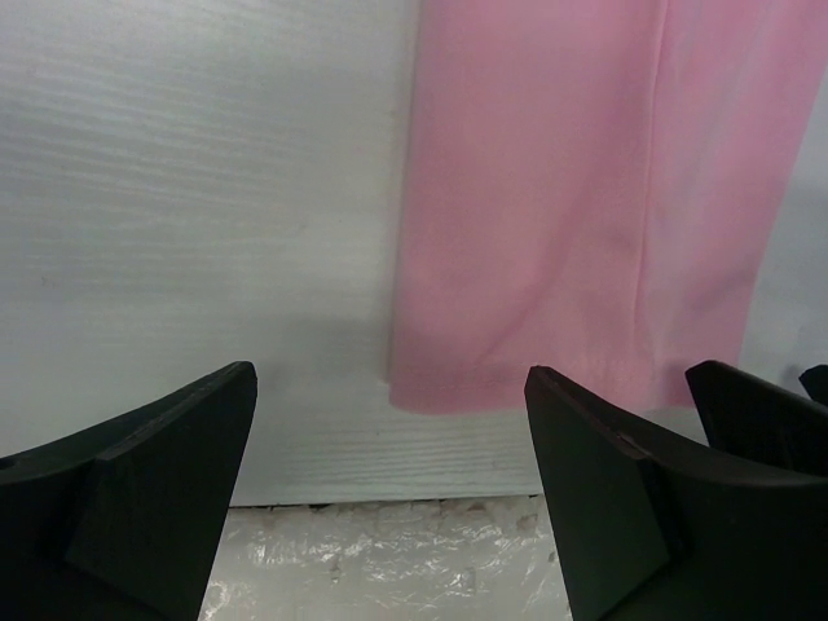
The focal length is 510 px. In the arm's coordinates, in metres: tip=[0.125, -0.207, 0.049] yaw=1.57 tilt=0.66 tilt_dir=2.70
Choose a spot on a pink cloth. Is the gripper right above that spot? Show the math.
Pink cloth: at (604, 145)
Where the gripper would land: (360, 336)
Offset right in the picture ≈ 0.091 m
Offset up in the picture ≈ 0.067 m
Picture right, in the arm's axes = (cos(yaw), sin(yaw)) = (cos(1.57), sin(1.57)) = (0.001, 1.000)
Picture up, in the arm's axes = (-sin(yaw), cos(yaw)) = (-1.000, 0.001)
Move = offset right × picture right + offset up × picture up = 0.091 × (0.001, 1.000) + 0.067 × (-1.000, 0.001) = (-0.067, 0.091) m
Target = tip + move = (0.125, -0.207) + (-0.067, 0.091) = (0.058, -0.116) m
Distance to move = √((-0.067)² + 0.091²) = 0.113 m
Lined up (within 0.02 m)? 0.113 ≥ 0.02, so no
